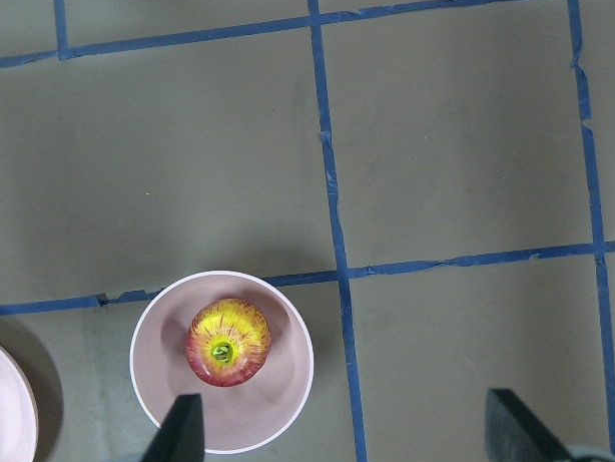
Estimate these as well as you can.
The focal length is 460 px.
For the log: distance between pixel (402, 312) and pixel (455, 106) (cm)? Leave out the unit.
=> 19.7
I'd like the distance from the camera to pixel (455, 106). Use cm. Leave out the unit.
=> 42.6
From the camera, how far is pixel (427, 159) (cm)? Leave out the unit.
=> 42.9
